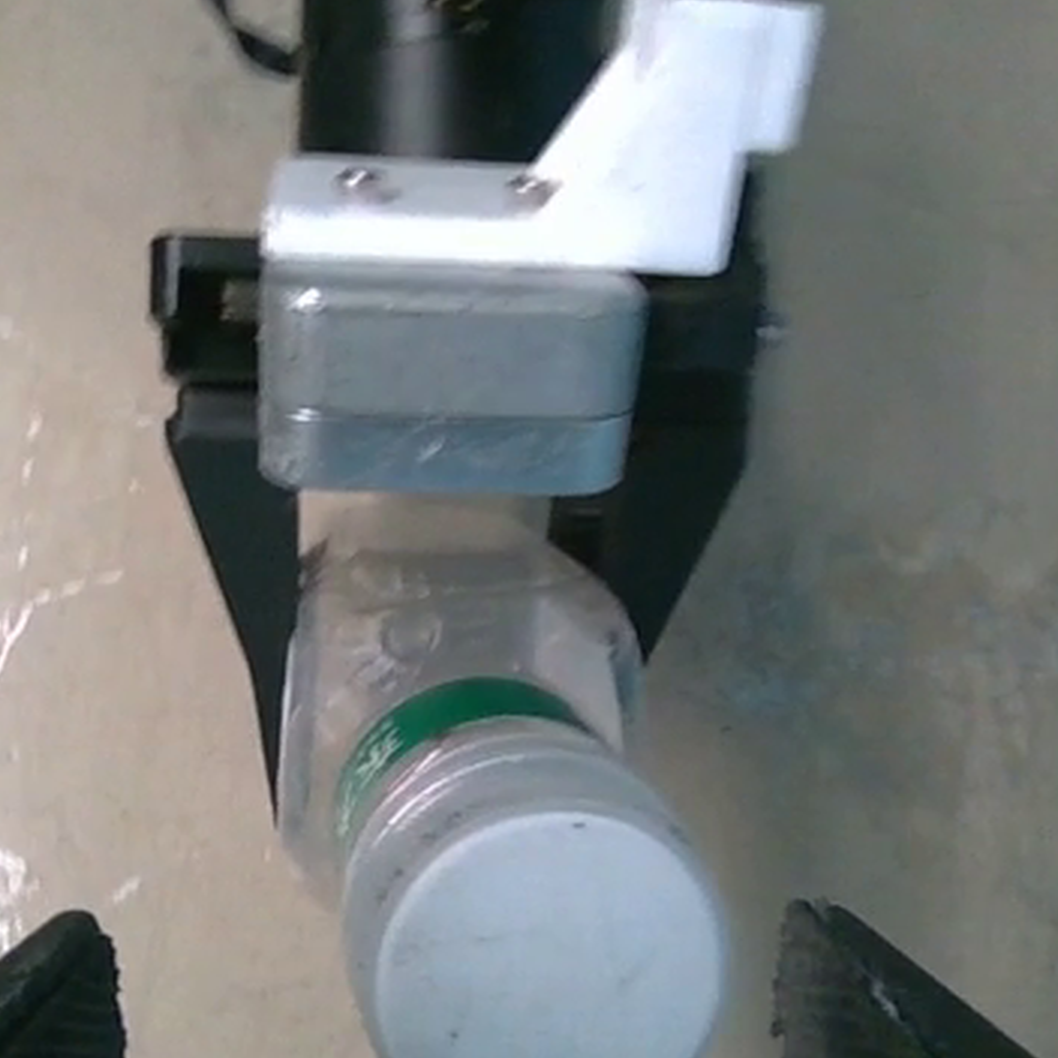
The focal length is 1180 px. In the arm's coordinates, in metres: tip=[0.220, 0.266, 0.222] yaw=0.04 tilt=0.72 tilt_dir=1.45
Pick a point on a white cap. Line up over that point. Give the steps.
White cap: at (533, 921)
Spot straight below the gripper: (419, 948)
Offset right in the picture ≈ 0.012 m
Offset up in the picture ≈ 0.002 m
Picture right, in the arm's axes = (cos(yaw), sin(yaw)) = (cos(0.04), sin(0.04)) = (0.999, 0.040)
Picture up, in the arm's axes = (-sin(yaw), cos(yaw)) = (-0.040, 0.999)
Move = offset right × picture right + offset up × picture up = 0.012 × (0.999, 0.040) + 0.002 × (-0.040, 0.999) = (0.012, 0.002) m
Target = tip + move = (0.220, 0.266) + (0.012, 0.002) = (0.232, 0.268) m
Distance to move = √(0.012² + 0.002²) = 0.012 m
Already lined up (within 0.02 m)? 0.012 < 0.02, so yes
